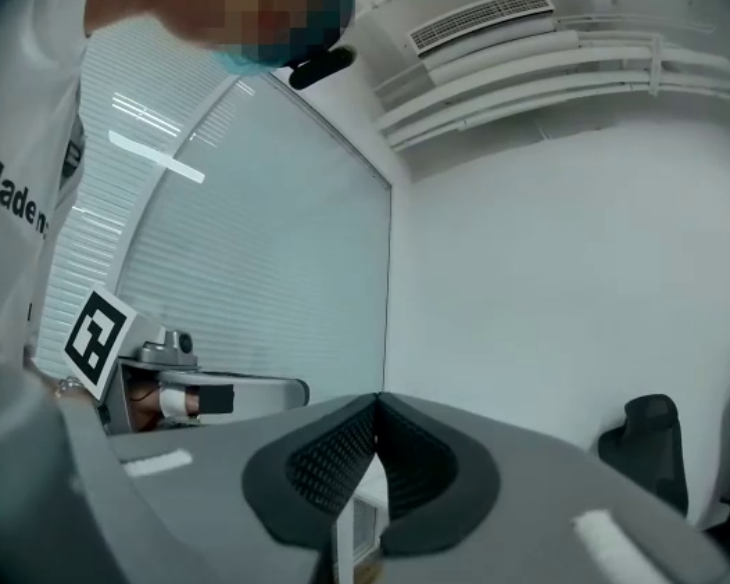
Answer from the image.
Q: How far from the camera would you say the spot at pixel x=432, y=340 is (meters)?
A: ~1.265 meters
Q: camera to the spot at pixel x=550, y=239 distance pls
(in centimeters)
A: ~92.9 centimeters
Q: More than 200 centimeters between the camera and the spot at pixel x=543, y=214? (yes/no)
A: no
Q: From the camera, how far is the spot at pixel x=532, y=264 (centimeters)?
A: ~97.6 centimeters
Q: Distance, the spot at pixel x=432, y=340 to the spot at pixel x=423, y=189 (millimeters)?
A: ~1199 millimeters
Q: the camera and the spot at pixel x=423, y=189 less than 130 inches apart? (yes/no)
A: yes
